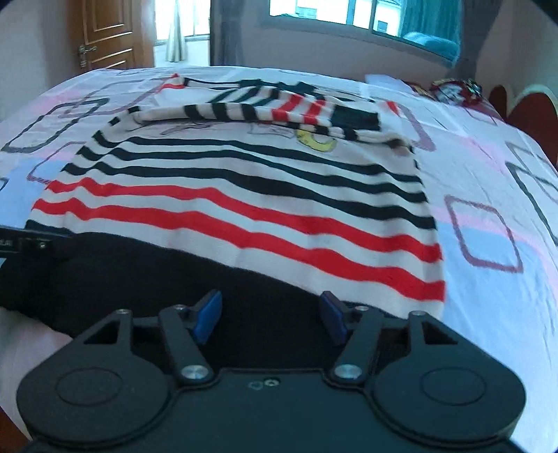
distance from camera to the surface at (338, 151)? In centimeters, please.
29.4

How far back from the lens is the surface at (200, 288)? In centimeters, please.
15.7

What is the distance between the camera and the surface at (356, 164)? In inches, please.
11.0

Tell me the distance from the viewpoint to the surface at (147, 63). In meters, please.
1.883

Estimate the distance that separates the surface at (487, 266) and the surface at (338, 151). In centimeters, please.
21.3

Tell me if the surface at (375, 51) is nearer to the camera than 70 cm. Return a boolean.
False

